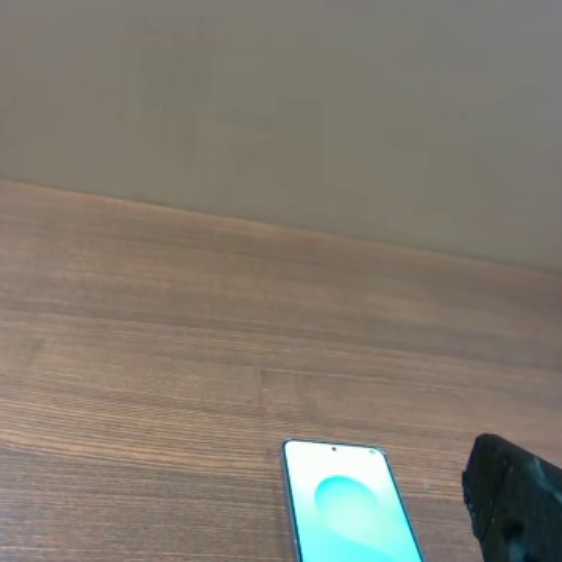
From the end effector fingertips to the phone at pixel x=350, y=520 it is 23.0 cm.
